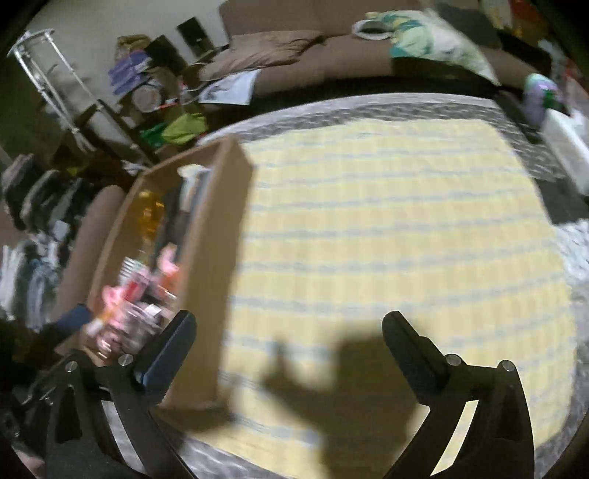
Taking depth into account, the surface at (261, 334) and the surface at (250, 259) are 3.9 in apart.
Behind the surface at (277, 302), at a greater camera distance, sits the surface at (310, 116), by 7.0 in.
The surface at (292, 238) is more remote from the camera than the surface at (261, 334) by 2.0 in.
The surface at (163, 272) appears at a camera distance of 9.9 in.
Of the two, the surface at (370, 287) and the surface at (250, 259), the farther is the surface at (250, 259).
The direct distance between the surface at (370, 287) and the surface at (163, 272) works out to 9.6 in.
